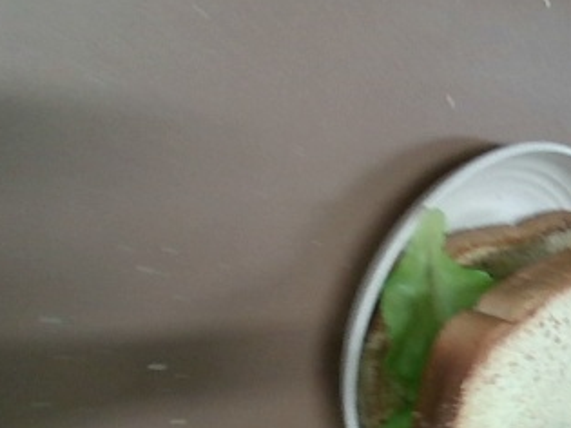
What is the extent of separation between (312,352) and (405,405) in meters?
0.05

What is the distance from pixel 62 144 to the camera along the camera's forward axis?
9.74 inches

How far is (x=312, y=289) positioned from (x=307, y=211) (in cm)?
3.6

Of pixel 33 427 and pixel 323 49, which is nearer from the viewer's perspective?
pixel 33 427

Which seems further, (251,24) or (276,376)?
(276,376)

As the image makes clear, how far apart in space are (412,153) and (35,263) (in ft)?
0.54

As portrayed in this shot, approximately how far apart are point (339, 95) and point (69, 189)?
4.47 inches

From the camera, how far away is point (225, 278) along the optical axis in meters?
0.29

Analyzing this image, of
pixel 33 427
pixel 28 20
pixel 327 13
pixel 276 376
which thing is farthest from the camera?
pixel 276 376

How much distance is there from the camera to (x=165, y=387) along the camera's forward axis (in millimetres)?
286

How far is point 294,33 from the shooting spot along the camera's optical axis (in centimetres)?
27.9

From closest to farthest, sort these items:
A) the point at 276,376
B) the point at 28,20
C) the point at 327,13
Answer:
1. the point at 28,20
2. the point at 327,13
3. the point at 276,376

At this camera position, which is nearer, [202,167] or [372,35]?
[202,167]

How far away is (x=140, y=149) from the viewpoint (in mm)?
260

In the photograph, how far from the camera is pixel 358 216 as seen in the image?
1.029ft

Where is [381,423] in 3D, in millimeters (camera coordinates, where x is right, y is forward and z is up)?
(44, 313, -95)

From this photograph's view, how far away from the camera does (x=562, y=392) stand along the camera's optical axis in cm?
30.5

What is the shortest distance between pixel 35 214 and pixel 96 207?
0.02 meters

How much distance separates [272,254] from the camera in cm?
29.6

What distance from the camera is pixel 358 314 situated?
294 millimetres

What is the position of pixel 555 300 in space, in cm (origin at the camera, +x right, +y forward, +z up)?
(11.3, 28.2, -3.6)

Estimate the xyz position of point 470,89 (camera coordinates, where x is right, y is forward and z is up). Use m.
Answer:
(0.088, 0.329, 0.059)

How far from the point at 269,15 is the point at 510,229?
157mm
